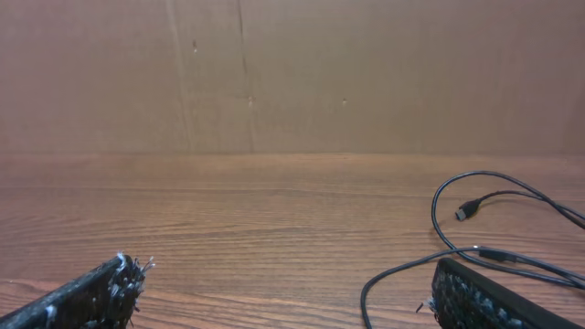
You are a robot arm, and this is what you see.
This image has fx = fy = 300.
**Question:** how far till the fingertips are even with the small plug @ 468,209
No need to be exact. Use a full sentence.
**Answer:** Depth-wise, along the approach, the small plug @ 468,209 lies in front of the fingers by 278 mm.

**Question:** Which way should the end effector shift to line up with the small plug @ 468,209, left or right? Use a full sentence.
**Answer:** The side of the gripper that the small plug @ 468,209 is on is the right.

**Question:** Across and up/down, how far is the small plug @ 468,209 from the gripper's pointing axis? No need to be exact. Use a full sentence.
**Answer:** In the end effector's frame, pointing the fingers straight at the small plug @ 468,209 calls for a shift of 248 mm right and 159 mm down.

